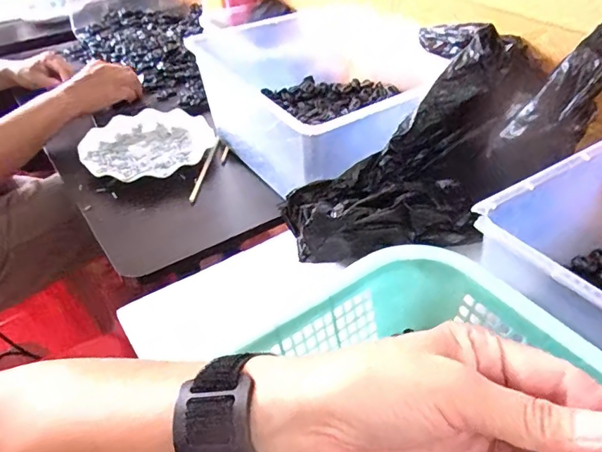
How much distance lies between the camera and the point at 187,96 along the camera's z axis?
816 mm

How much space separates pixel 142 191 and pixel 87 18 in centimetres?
66.9

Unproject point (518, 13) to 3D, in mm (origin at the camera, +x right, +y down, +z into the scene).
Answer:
(251, -245, 573)

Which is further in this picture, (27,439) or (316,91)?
(316,91)

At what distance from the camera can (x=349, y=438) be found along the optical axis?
194 millimetres

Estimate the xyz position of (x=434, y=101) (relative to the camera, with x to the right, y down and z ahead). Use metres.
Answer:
(0.144, -0.134, 0.529)

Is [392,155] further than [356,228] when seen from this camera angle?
Yes

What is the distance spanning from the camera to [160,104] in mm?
800

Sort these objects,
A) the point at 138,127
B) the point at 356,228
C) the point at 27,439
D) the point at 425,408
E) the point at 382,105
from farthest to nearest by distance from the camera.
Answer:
1. the point at 138,127
2. the point at 382,105
3. the point at 356,228
4. the point at 27,439
5. the point at 425,408

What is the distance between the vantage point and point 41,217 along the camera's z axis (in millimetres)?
742

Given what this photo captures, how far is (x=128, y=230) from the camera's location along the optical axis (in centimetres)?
60.0

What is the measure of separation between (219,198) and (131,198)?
113mm

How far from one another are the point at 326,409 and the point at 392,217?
29.1 cm

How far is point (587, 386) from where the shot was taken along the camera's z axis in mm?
194

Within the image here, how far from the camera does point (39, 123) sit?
26.32 inches

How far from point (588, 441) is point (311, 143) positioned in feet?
1.237

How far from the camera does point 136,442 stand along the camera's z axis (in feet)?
0.733

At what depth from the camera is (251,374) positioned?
0.218 metres

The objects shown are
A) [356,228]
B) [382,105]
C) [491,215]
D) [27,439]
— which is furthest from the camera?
[382,105]

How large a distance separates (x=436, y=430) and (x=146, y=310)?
37.4 centimetres

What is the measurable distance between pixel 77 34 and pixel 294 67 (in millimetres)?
538

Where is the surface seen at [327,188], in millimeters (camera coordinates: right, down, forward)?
(30, -42, 550)
